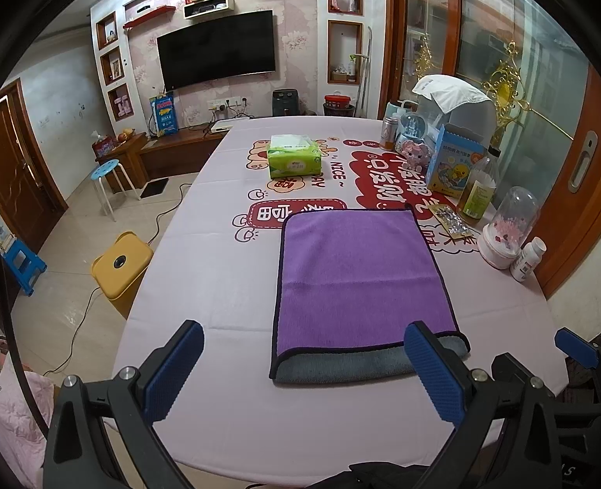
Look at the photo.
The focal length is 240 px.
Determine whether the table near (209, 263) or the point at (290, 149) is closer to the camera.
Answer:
the table near (209, 263)
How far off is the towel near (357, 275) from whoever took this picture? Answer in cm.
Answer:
approximately 39.1 cm
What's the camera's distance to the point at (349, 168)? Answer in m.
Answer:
approximately 0.637 m
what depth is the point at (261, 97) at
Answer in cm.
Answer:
approximately 195.0 cm
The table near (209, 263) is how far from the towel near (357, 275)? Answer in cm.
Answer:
approximately 26.4 cm
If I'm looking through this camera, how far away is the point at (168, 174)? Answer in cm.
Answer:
approximately 210.1 cm
